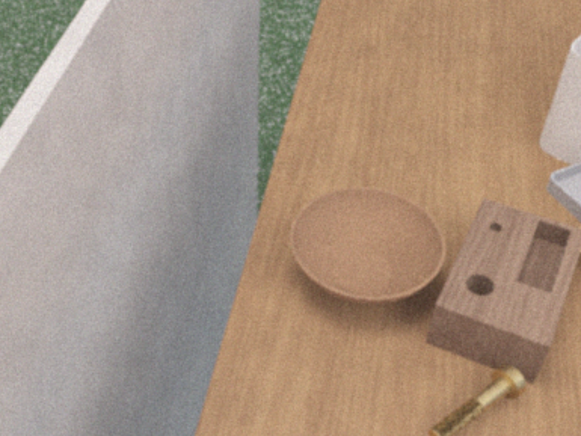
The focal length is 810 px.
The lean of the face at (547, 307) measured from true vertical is 90 degrees.
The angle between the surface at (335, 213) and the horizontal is 49 degrees.
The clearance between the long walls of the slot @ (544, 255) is 3.2 cm.
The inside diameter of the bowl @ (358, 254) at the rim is 14.5 cm.
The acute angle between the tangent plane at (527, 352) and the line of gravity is 0 degrees.
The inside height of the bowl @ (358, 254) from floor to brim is 4.6 cm.
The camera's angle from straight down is 45 degrees.
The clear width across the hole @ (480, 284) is 2.6 cm.
